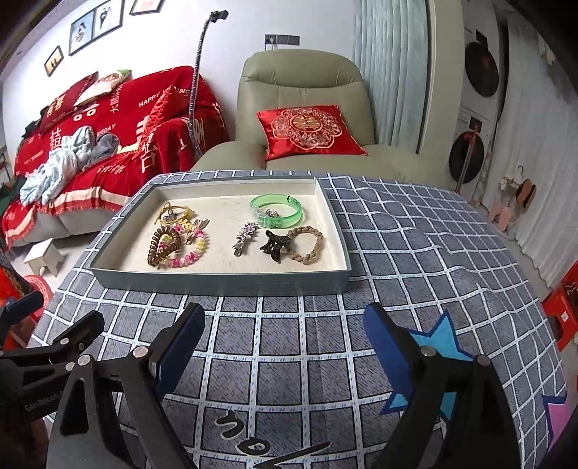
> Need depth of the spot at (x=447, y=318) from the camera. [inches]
7.3 inches.
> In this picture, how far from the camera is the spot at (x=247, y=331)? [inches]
7.3 inches.
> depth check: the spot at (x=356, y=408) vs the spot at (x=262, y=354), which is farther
The spot at (x=262, y=354).
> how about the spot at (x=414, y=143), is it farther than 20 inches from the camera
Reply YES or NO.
YES.
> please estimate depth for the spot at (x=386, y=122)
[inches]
40.9 inches.
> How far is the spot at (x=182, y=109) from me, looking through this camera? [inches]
36.5 inches.
